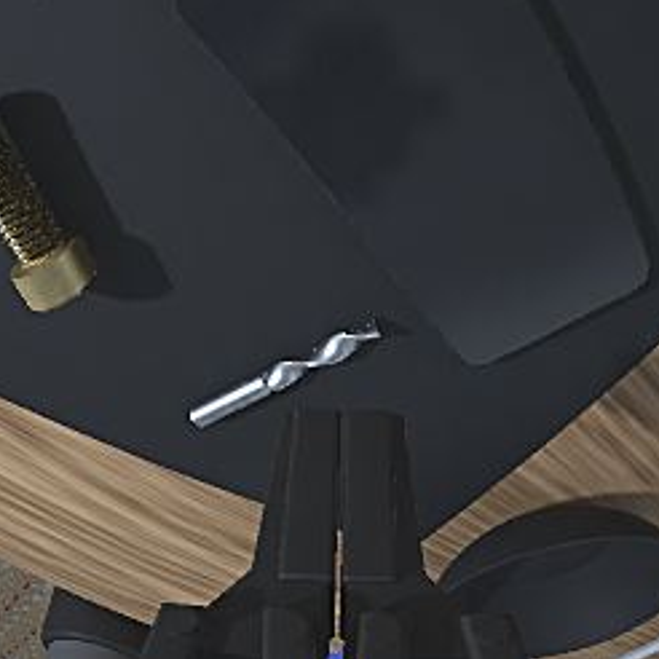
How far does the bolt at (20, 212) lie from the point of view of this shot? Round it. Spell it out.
fifteen centimetres
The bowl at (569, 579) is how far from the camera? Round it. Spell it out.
twenty-eight centimetres
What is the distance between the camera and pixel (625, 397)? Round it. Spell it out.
twenty centimetres
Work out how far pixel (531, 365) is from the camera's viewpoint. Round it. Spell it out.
twenty centimetres
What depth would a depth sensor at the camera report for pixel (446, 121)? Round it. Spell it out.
fourteen centimetres
